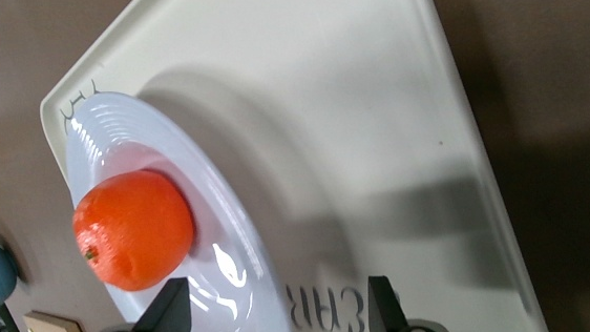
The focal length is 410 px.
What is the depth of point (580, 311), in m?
0.140
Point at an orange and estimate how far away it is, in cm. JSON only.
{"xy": [133, 222], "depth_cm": 24.2}
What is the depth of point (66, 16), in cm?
31.0
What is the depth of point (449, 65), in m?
0.136
